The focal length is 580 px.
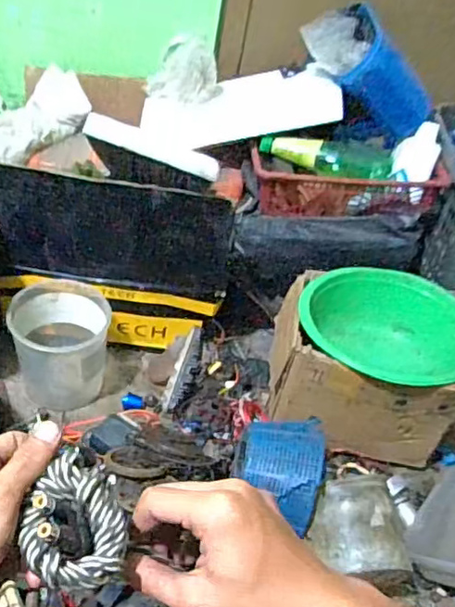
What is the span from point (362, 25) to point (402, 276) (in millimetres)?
410

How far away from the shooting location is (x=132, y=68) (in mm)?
1181

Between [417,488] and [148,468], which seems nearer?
[148,468]

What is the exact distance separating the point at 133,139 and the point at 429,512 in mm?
723

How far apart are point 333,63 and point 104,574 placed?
3.156ft

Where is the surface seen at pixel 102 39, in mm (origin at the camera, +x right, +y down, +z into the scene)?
(-242, -465, 1159)

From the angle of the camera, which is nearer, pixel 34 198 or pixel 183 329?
pixel 34 198

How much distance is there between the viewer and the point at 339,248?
115.2cm

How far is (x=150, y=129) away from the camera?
111.2cm

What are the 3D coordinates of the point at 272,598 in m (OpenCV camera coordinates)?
(0.024, 0.151, 0.279)

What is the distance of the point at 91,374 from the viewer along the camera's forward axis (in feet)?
3.183

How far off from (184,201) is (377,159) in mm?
362

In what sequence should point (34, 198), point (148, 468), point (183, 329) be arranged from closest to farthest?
point (148, 468), point (34, 198), point (183, 329)

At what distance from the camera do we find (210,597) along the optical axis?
281mm

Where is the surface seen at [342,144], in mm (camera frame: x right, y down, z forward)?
(183, -256, 1127)

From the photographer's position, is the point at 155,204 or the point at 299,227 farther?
the point at 299,227

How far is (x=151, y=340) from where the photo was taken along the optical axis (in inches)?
43.40

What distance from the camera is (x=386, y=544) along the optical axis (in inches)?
29.69

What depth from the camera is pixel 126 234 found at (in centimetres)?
100.2

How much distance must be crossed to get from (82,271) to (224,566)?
80.0cm

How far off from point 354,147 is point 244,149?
7.43 inches

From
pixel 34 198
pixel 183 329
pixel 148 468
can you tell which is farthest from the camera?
pixel 183 329

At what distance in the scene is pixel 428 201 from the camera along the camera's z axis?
3.772ft
